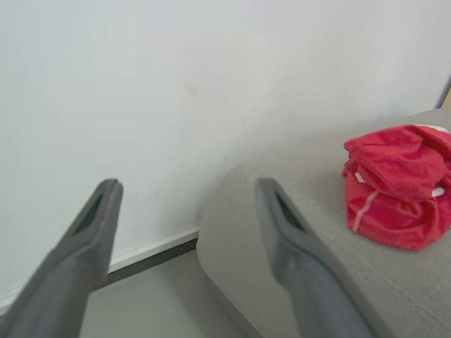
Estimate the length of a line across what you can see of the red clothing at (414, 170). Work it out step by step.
True span ≈ 16.1 cm
Endpoints: (414, 125), (414, 249)
Span in pixels = 249 − 125 = 124 px
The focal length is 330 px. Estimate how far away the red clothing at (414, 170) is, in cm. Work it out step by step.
Depth = focal length × true span ÷ span in pixels = 330 × 16.1 ÷ 124 = 42.8 cm
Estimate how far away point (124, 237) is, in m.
0.698
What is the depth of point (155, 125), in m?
0.608
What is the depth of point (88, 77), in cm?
49.1
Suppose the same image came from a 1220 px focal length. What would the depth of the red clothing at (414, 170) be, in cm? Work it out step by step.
Depth = focal length × true span ÷ span in pixels = 1220 × 16.1 ÷ 124 = 158.4 cm
